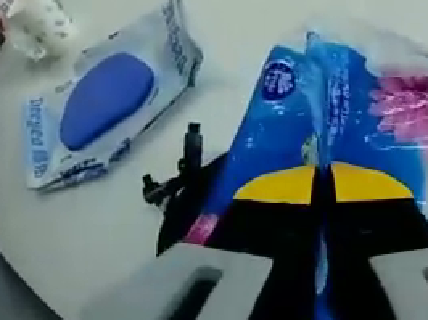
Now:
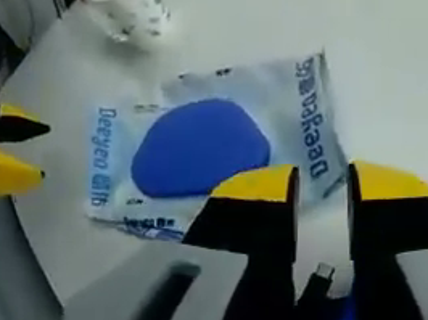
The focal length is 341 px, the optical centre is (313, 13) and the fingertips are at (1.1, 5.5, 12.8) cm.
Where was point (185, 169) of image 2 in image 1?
[98, 114]
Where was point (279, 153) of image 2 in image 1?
[159, 72]
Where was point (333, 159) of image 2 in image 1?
[190, 51]
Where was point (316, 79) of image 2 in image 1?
[174, 11]
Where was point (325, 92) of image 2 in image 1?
[181, 14]
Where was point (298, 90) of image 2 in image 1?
[165, 24]
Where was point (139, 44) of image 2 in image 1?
[53, 52]
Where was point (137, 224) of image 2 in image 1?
[70, 173]
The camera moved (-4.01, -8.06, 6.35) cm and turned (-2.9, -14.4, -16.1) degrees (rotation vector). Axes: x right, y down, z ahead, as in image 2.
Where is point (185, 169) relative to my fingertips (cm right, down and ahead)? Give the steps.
Same point in image 1: (98, 114)
Lens distortion: too large to triangulate
Depth by eye ~ 20.0 cm
Right of the camera ~ -8.6 cm
Down from the camera ~ 10.5 cm
Offset = (right, down, depth) - fingertips = (-8.6, 10.5, 20.0) - (1.1, 5.5, 12.8) = (-9.7, 5.0, 7.2) cm
Would the fingertips close on that exact spot? no
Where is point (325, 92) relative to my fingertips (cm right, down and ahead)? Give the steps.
Same point in image 1: (181, 14)
Lens distortion: small
Without the rotation = (181, 14) rotated by (2.9, 14.4, 16.1) degrees = (278, -26)
Shift in y = -26 - 92 = -118 px
Pixels from centre = -26 - 13 = -39 px
Depth = (focal length * move down - pixels from centre * move ahead) / shift = (341 * (-8.06) - (-39) * 6.35) / (-118) = (-2748.46 - (-247.65)) / (-118) = -2500.81 / (-118) = 21.2 cm
Right of the camera = (x - centre x) * depth / focal length = (325 - 313) * 21.2 / 341 = 0.7 cm
Down from the camera = (y - centre y) * depth / focal length = (92 - 13) * 21.2 / 341 = 4.9 cm
Offset = (right, down, depth) - fingertips = (0.7, 4.9, 21.2) - (1.1, 5.5, 12.8) = (-0.4, -0.6, 8.4) cm
Would the fingertips close on that exact spot? no
